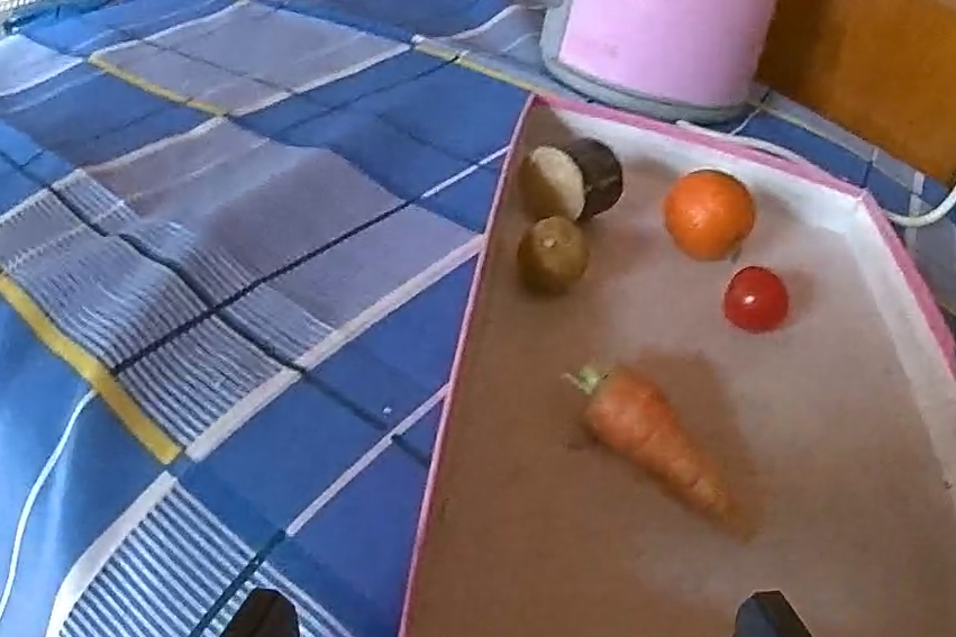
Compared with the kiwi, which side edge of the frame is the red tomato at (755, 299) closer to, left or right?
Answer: right
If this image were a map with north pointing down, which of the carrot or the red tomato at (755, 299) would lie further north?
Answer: the carrot
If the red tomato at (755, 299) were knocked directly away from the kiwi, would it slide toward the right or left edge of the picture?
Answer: right
